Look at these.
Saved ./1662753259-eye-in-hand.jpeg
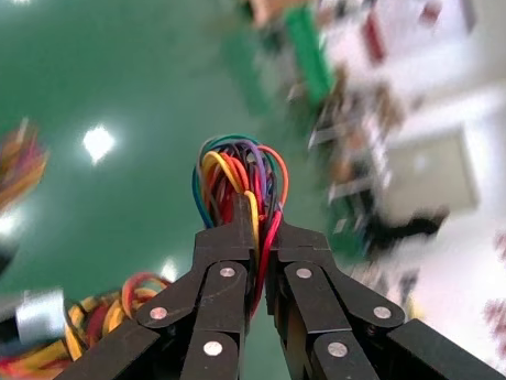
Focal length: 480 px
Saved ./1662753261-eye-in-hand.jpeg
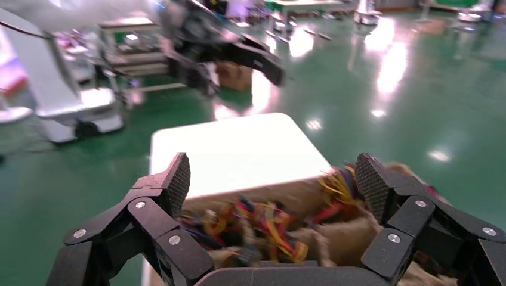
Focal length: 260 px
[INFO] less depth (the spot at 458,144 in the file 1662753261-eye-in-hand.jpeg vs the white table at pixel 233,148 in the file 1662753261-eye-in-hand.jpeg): The white table at pixel 233,148 in the file 1662753261-eye-in-hand.jpeg
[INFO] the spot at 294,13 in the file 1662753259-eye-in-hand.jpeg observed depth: 5.42 m
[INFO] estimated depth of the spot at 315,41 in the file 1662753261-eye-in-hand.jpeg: 4.71 m
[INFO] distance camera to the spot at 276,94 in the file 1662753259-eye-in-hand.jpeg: 5.59 m
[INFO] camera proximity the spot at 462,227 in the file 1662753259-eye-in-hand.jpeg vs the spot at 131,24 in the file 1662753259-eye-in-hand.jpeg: The spot at 131,24 in the file 1662753259-eye-in-hand.jpeg
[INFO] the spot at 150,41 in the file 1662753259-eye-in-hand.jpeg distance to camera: 3.04 m
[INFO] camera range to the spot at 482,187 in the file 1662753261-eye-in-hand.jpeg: 1.71 m
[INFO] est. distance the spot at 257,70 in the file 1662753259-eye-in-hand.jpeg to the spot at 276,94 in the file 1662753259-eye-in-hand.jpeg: 0.58 m
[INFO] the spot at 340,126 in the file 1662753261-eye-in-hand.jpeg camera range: 2.35 m
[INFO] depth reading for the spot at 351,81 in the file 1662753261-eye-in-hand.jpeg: 3.17 m
